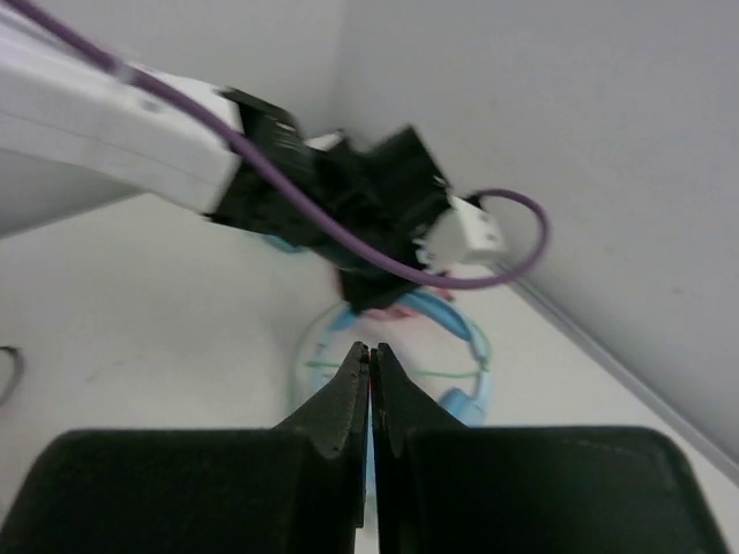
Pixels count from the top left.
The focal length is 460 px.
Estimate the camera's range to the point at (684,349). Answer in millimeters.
I'd say 673 mm.
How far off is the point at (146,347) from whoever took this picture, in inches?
It's 22.0 in away.
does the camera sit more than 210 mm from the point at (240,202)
Yes
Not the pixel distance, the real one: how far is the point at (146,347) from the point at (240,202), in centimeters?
I'd say 37.6 cm.
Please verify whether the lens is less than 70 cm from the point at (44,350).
Yes
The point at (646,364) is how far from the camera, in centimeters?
72.3 cm from the camera.
